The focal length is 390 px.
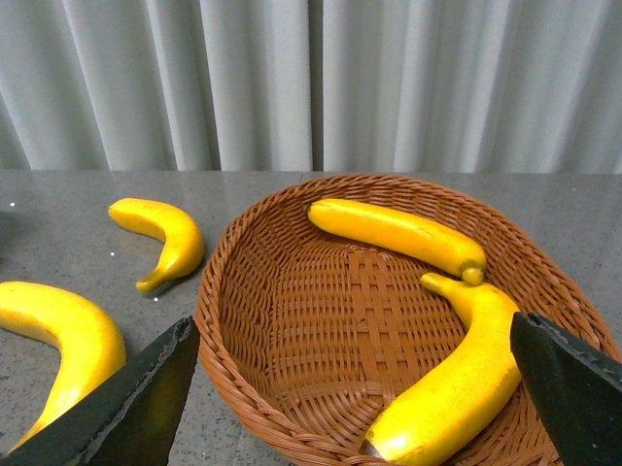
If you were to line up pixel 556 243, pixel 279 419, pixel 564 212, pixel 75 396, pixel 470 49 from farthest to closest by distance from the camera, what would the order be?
1. pixel 470 49
2. pixel 564 212
3. pixel 556 243
4. pixel 75 396
5. pixel 279 419

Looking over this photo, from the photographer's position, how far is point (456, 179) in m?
0.610

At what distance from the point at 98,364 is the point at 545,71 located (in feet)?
2.198

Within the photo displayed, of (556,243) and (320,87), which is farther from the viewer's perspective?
(320,87)

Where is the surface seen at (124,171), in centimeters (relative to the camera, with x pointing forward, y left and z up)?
(65.1, 31.6, 11.3)

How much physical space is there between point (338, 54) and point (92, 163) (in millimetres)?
471

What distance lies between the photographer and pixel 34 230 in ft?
1.552

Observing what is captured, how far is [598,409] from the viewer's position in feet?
0.241

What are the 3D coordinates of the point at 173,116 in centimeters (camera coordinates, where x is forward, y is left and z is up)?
(61.2, 21.9, 19.2)

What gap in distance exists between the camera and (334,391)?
0.257 metres

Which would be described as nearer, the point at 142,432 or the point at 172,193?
the point at 142,432

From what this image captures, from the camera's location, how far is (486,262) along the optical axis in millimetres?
341

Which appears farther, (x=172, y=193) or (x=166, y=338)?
(x=172, y=193)

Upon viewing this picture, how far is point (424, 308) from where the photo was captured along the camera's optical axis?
32.4cm

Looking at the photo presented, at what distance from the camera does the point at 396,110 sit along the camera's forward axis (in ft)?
2.016

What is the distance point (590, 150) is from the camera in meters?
0.629

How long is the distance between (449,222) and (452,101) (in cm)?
30.2

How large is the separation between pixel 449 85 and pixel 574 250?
31.1 cm

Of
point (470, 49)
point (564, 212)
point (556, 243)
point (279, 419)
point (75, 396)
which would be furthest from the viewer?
point (470, 49)

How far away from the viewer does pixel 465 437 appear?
0.196 meters

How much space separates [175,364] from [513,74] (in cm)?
65.6

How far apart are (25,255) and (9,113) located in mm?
336

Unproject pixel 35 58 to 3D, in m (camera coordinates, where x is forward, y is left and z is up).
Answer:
(0.580, 0.418, 0.271)
